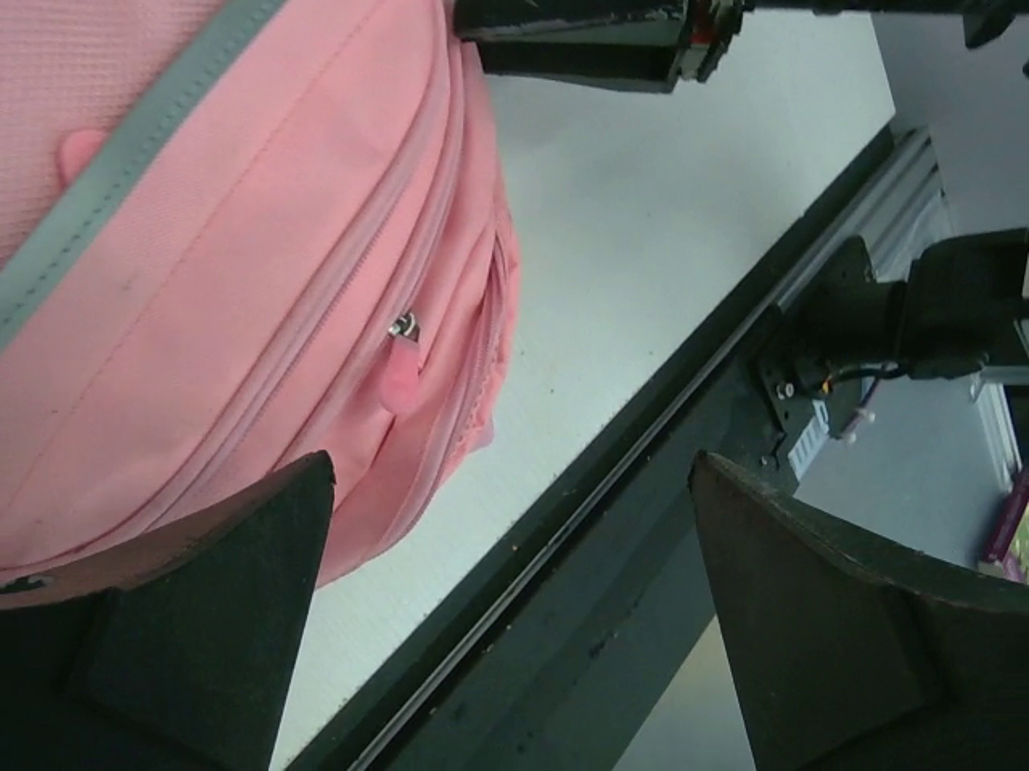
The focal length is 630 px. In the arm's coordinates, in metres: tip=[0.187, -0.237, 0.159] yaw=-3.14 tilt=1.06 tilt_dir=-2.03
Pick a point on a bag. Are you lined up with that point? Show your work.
Bag: pixel (241, 241)
Spot straight below the gripper: (351, 450)
Error right in the picture ≈ -0.044 m
Error up in the picture ≈ 0.060 m
Picture right, in the arm's axes = (cos(yaw), sin(yaw)) = (cos(-3.14), sin(-3.14)) = (-1.000, -0.002)
Picture up, in the arm's axes = (-sin(yaw), cos(yaw)) = (0.002, -1.000)
Move = error right × picture right + error up × picture up = -0.044 × (-1.000, -0.002) + 0.060 × (0.002, -1.000) = (0.044, -0.060) m
Target = tip + move = (0.187, -0.237) + (0.044, -0.060) = (0.231, -0.297) m
Length of the move = √(0.044² + (-0.060)²) = 0.074 m
Lined up (within 0.02 m)? 0.074 ≥ 0.02, so no
